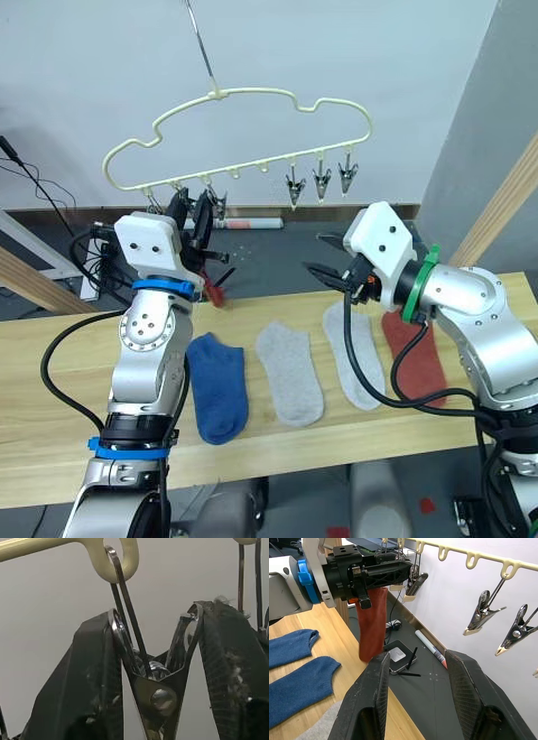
How far back from the lens is pixel 99,641 (centimeters)? Roughly is fine. Answer in JSON.
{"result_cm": 9}

In this picture, how far from the camera is the clip at 151,700 (centimeters)? Roughly is fine. Answer in JSON.
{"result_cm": 10}

Find the distance between pixel 116,622 and the clip at 151,700. Give it in centimeters. Roughly is fine. Answer in JSON.
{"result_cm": 2}

Based on this photo, what's the distance between pixel 145,702 and pixel 239,647 (centimeters)? Roughly is fine. Answer in JSON.
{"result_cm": 3}

Depth reading at pixel 239,647 (centimeters)? Roughly is fine. Answer in JSON.
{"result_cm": 8}

How far from the camera would you say pixel 173,642 is (centimeters)? Roughly is fine. Answer in JSON.
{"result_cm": 11}

